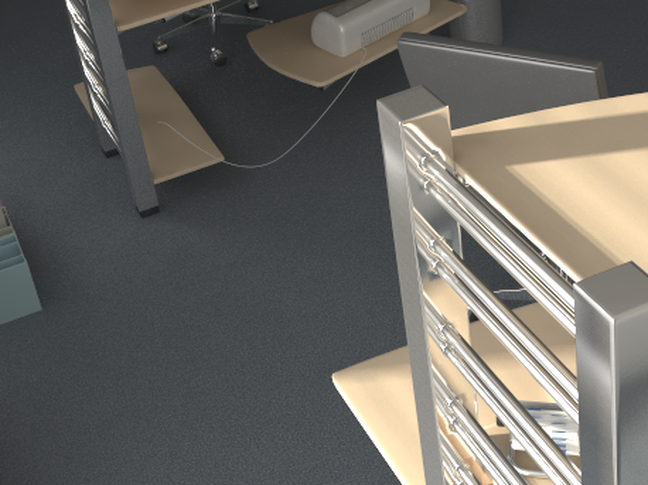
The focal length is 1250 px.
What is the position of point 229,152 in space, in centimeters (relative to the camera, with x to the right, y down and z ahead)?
(-35, -34, 465)

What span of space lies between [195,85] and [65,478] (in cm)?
213

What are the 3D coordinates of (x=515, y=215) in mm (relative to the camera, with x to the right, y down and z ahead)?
(241, -36, 1618)

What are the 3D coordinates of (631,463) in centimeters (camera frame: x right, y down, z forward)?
(33, 24, 143)

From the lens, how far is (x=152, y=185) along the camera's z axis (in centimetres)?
431

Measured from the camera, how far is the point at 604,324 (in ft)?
4.34

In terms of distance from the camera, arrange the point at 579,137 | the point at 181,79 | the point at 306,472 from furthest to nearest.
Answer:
1. the point at 181,79
2. the point at 306,472
3. the point at 579,137

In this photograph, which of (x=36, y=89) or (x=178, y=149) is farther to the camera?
(x=36, y=89)

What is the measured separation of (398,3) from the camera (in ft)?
15.0

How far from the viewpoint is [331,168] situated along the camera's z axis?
447 cm

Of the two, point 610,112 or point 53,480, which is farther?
point 53,480

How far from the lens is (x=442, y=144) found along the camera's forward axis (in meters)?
1.71

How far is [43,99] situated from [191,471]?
91.3 inches

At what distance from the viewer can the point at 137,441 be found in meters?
3.49

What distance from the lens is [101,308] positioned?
3.98m

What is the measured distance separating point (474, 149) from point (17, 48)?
4253mm

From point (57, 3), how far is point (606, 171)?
4.73 metres

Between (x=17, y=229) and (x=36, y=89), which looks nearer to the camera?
(x=17, y=229)

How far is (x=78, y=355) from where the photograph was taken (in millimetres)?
3812

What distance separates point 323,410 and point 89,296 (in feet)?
3.18

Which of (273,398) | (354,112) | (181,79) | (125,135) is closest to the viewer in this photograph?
(273,398)

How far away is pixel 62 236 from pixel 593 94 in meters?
2.18

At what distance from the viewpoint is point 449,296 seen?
1.86 metres
